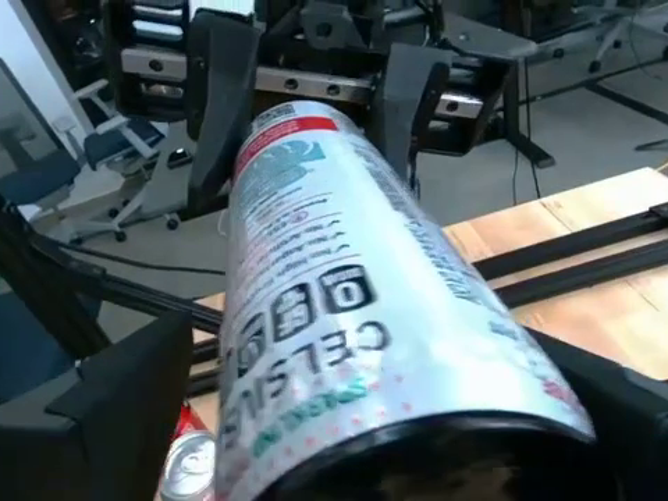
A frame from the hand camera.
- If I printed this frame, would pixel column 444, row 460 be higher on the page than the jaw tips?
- No.
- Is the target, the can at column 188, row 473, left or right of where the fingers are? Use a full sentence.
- To center on the can at column 188, row 473, the arm must translate left.
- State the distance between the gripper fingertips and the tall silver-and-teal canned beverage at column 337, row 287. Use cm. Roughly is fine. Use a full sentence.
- The tall silver-and-teal canned beverage at column 337, row 287 is located 4 centimetres from the end effector's fingertips.
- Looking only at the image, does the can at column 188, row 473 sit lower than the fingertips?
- Yes.
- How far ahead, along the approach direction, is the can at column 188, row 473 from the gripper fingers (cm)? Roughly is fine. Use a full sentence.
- In the gripper's forward direction, the gap from the tips to the can at column 188, row 473 measures 16 centimetres.
